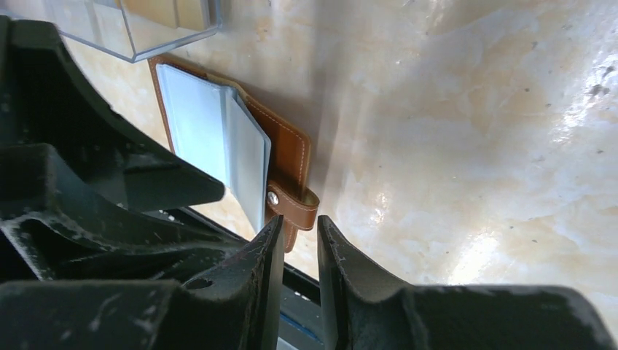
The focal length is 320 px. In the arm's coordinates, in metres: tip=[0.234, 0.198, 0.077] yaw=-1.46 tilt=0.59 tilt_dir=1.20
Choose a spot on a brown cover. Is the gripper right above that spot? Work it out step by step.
Brown cover: pixel (296, 204)
Where the gripper would land: (356, 158)
Gap right in the picture ≈ -0.020 m
Gap up in the picture ≈ -0.018 m
Picture right, in the arm's axes = (cos(yaw), sin(yaw)) = (cos(-1.46), sin(-1.46)) = (0.111, -0.994)
Picture up, in the arm's axes = (-sin(yaw), cos(yaw)) = (0.994, 0.111)
Move = gap right · picture right + gap up · picture up = -0.020 · (0.111, -0.994) + (-0.018) · (0.994, 0.111) = (-0.020, 0.018) m
Target = tip + move = (0.234, 0.198) + (-0.020, 0.018) = (0.214, 0.216) m
Length of the move = √((-0.020)² + 0.018²) = 0.027 m
Lined up (within 0.02 m)? 0.027 ≥ 0.02, so no
